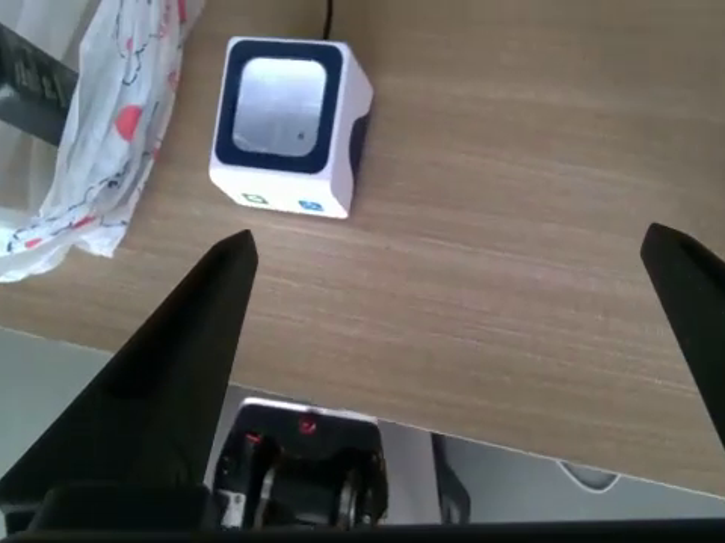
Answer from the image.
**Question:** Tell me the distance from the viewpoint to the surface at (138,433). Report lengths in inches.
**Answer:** 3.0

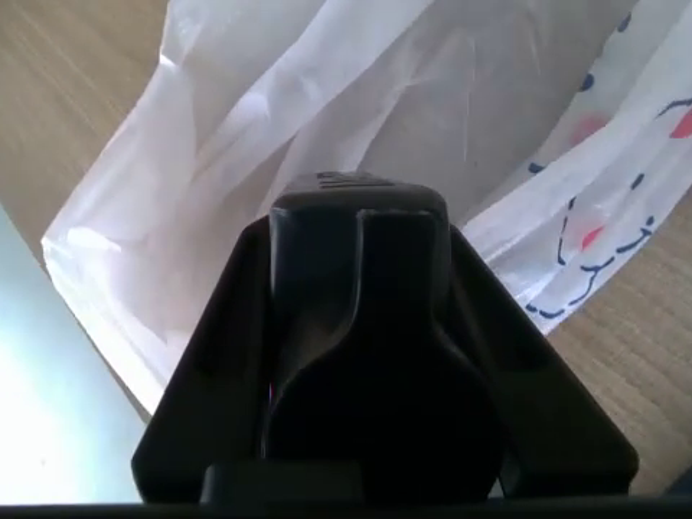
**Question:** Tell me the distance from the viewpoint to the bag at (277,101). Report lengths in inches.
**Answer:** 8.9

